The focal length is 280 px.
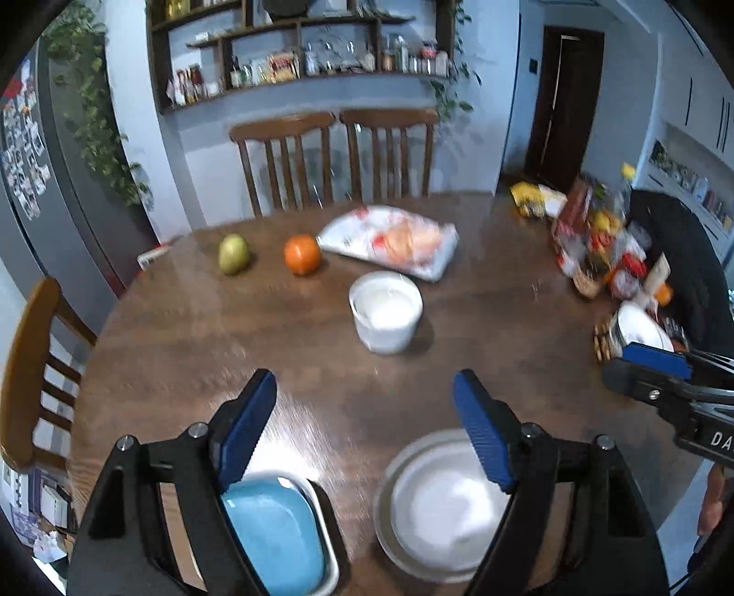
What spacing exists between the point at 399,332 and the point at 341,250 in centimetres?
21.4

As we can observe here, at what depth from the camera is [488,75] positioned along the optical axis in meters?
0.991

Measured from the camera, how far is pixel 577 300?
1.344 ft

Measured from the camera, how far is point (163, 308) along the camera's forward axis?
0.402 meters

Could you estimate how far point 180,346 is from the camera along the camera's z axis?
35.1cm

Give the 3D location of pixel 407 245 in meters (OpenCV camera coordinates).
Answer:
(0.058, -0.083, 0.420)

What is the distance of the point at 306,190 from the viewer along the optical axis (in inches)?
45.43

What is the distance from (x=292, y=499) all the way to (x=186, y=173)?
147.3cm

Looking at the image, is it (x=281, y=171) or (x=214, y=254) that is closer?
(x=214, y=254)

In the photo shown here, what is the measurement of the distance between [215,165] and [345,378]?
1.345 metres

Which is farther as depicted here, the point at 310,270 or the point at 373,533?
the point at 310,270

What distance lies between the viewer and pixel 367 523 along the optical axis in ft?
0.692

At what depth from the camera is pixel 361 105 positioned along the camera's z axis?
108.6 cm

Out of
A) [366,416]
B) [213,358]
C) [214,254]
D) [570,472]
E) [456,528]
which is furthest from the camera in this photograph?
[214,254]

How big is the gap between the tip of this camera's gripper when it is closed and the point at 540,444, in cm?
8.4

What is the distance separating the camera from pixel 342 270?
1.503 ft

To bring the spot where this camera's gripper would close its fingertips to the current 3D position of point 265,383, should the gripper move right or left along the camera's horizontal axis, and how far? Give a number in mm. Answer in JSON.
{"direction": "left", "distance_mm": 41}

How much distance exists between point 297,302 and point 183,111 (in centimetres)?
126.7

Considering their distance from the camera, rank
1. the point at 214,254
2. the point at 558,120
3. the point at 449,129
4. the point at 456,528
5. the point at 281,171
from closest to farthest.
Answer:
the point at 456,528 → the point at 214,254 → the point at 281,171 → the point at 449,129 → the point at 558,120

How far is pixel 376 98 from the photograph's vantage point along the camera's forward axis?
1070 mm

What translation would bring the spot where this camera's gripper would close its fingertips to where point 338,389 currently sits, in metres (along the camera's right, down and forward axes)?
(-0.035, 0.069, 0.186)

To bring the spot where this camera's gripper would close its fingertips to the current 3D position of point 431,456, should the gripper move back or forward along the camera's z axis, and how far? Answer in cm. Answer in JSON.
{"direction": "forward", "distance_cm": 8.2}

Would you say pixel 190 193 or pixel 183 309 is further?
pixel 190 193

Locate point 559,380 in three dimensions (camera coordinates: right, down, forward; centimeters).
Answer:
(26.1, 11.0, 31.0)

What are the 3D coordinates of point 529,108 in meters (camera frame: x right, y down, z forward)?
(1.929, -2.292, 2.377)

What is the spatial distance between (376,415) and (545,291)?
0.359 m

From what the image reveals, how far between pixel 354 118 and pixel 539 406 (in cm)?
115.5
